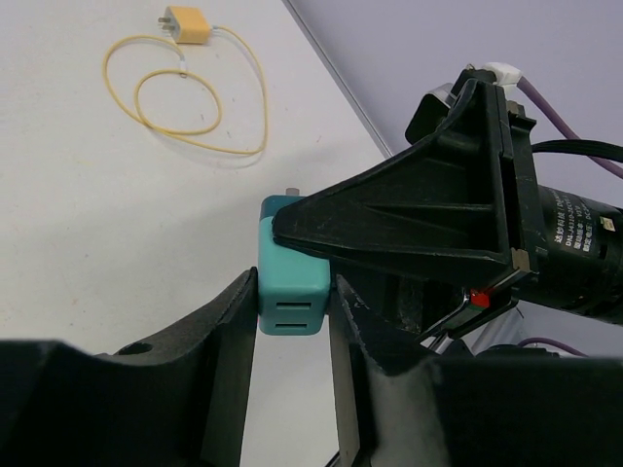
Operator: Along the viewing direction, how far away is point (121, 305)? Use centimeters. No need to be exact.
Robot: It's about 33 centimeters away.
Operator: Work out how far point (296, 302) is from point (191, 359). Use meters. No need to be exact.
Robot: About 0.07 meters.
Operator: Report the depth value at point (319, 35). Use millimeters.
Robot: It's about 743 millimeters away.
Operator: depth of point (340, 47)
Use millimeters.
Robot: Estimated at 725 millimeters.
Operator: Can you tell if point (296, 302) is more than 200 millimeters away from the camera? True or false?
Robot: false
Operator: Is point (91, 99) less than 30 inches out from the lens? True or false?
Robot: true
